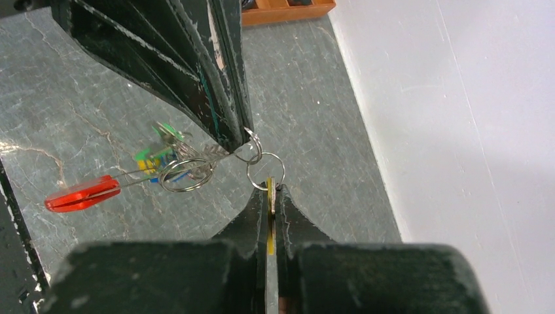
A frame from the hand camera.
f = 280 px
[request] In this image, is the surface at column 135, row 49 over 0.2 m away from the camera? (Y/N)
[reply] N.
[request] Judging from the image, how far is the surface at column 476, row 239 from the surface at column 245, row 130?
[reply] About 0.747 m.
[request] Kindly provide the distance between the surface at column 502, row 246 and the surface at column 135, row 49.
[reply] About 0.794 m.
